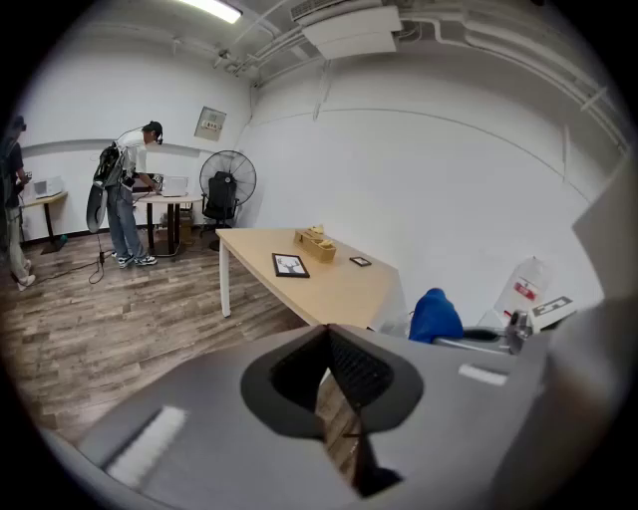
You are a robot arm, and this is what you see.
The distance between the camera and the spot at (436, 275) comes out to 1.004 m.
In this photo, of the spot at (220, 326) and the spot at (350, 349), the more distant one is the spot at (220, 326).
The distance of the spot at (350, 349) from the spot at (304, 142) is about 2.092 m.
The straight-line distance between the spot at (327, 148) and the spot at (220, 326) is 1.969 m.
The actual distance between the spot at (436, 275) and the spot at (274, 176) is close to 2.220 m.
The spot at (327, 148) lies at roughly 1.430 m from the camera.
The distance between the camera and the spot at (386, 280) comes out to 0.885 m.
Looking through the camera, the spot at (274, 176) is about 1.949 m away.
